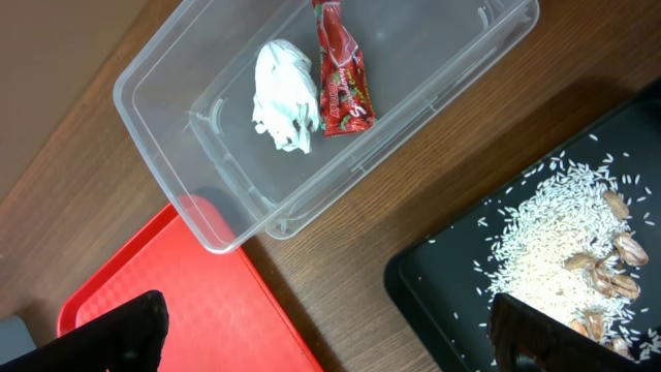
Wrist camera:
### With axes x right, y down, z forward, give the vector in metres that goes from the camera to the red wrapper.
(0.019, -0.067, 0.311)

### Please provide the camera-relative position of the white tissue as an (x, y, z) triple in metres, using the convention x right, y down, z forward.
(-0.040, -0.084, 0.320)

